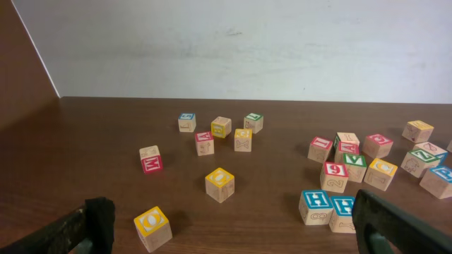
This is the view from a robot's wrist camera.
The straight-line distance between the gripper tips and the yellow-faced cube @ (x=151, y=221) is 20 cm.
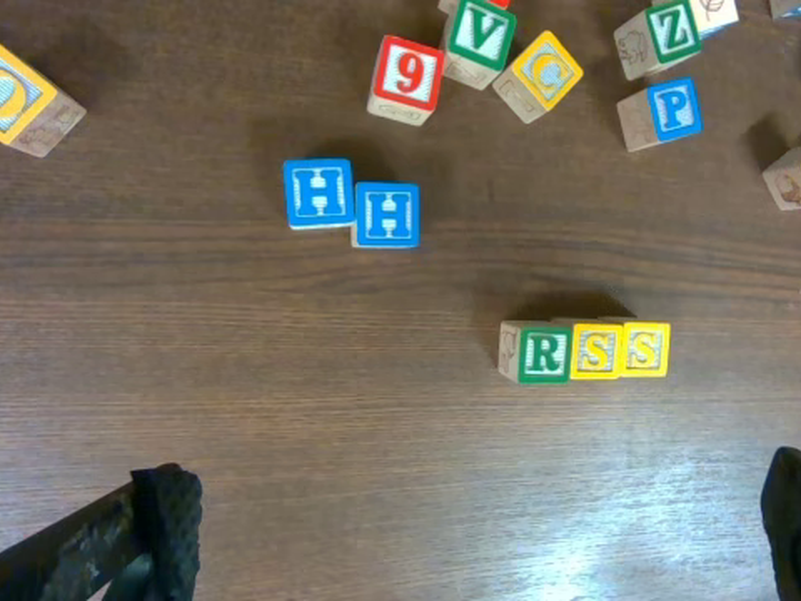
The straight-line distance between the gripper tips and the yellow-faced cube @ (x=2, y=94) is 25 cm.
